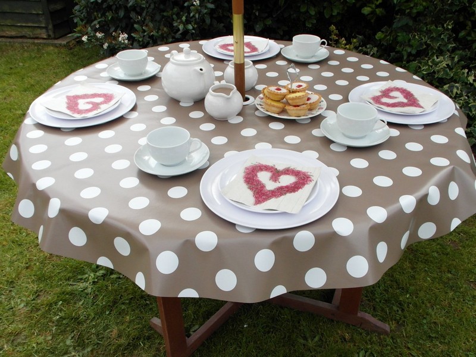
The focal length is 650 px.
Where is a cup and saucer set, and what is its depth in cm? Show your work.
Pixel: (171, 152)
Endpoints: (134, 155), (209, 150)
Size in pixels = sqrt((209 - 134)^2 + (155 - 150)^2) = 75 px
Real size: about 15.7 cm
Distance = focal length * real size / size in pixels = 650 * 15.7 / 75 = 136.1 cm
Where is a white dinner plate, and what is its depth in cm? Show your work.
Pixel: (258, 218)
Endpoints: (200, 189), (338, 194)
Size in pixels = sqrt((338 - 200)^2 + (194 - 189)^2) = 138 px
Real size: about 26.6 cm
Distance = focal length * real size / size in pixels = 650 * 26.6 / 138 = 125.3 cm
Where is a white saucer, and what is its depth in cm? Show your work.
Pixel: (170, 170)
Endpoints: (135, 163), (207, 159)
Size in pixels = sqrt((207 - 135)^2 + (163 - 159)^2) = 72 px
Real size: about 15.0 cm
Distance = focal length * real size / size in pixels = 650 * 15.0 / 72 = 135.4 cm
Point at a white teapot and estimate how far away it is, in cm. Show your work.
Pixel: (187, 76)
Endpoints: (175, 50), (196, 101)
Size in pixels = sqrt((196 - 175)^2 + (101 - 50)^2) = 55 px
Real size: about 13.3 cm
Distance = focal length * real size / size in pixels = 650 * 13.3 / 55 = 157.2 cm
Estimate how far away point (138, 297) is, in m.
1.988
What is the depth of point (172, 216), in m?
1.216
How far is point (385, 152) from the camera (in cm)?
139.6
